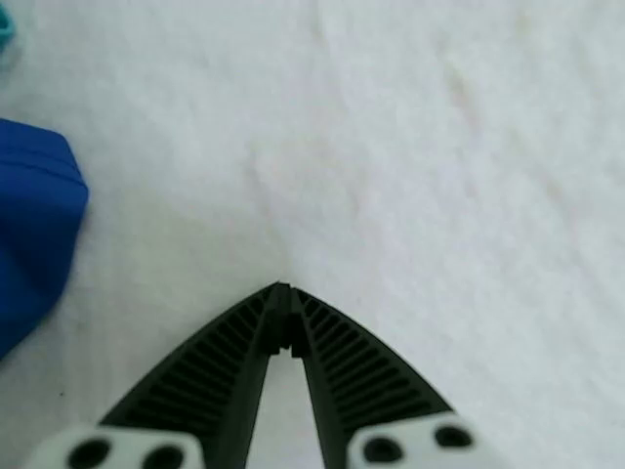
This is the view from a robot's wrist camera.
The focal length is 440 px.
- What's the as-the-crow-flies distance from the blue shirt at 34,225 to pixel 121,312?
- 3.4 cm
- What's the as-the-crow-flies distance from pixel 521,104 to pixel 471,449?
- 8.4 cm
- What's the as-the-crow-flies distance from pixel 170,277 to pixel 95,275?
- 2.1 cm
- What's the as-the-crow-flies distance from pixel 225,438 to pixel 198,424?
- 0.6 cm
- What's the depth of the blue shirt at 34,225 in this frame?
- 10.7 cm
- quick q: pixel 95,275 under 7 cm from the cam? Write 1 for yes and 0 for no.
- 0
